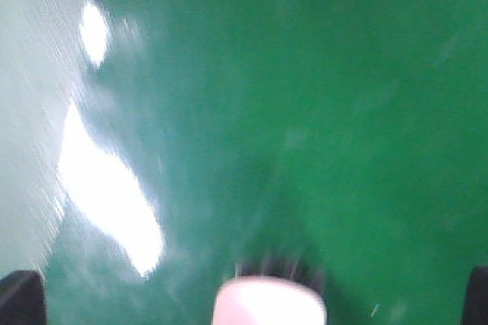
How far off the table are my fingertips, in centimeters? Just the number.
13.1

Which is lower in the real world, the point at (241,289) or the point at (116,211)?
point at (116,211)

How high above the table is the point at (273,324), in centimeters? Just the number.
5.5

